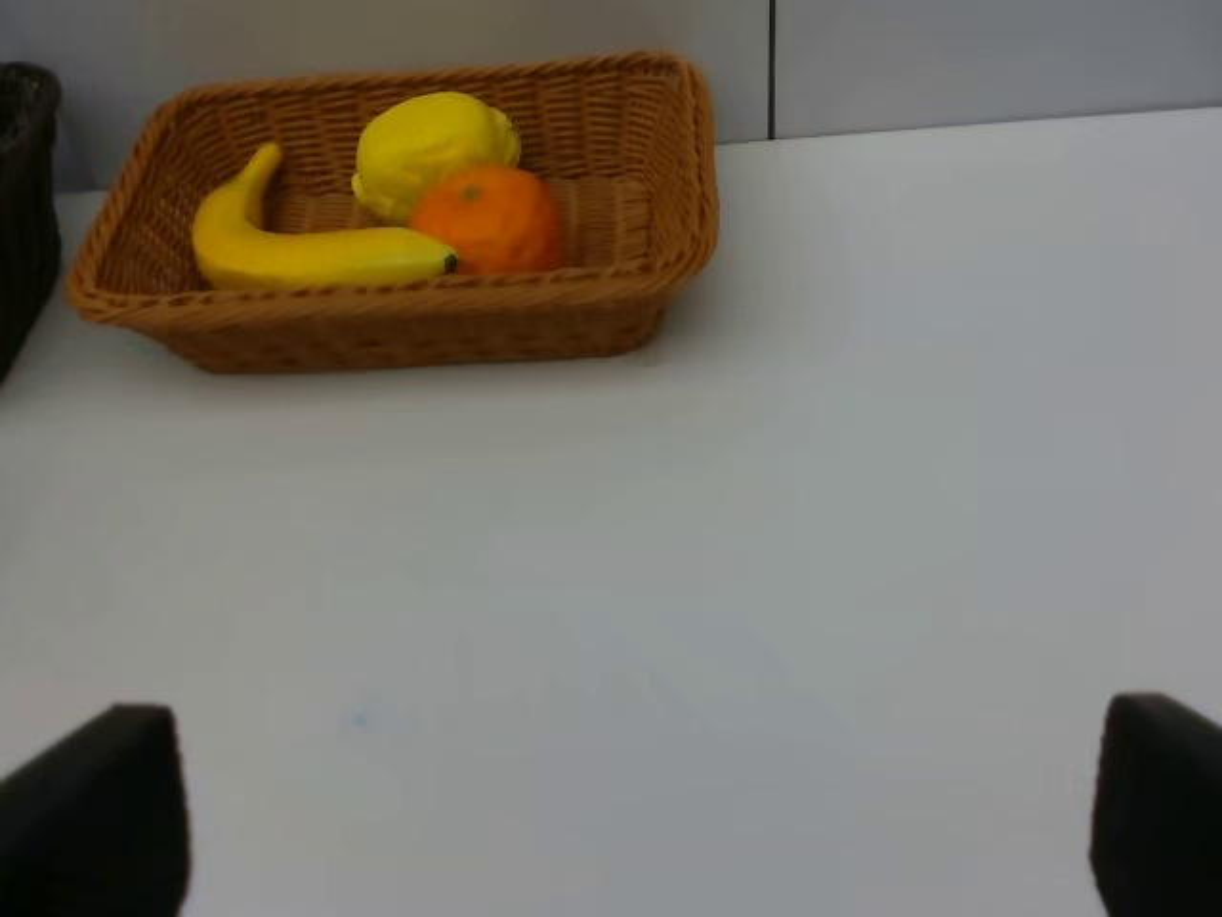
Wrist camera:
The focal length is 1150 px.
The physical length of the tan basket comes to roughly 0.299 m.
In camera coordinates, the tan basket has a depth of 0.531 m.
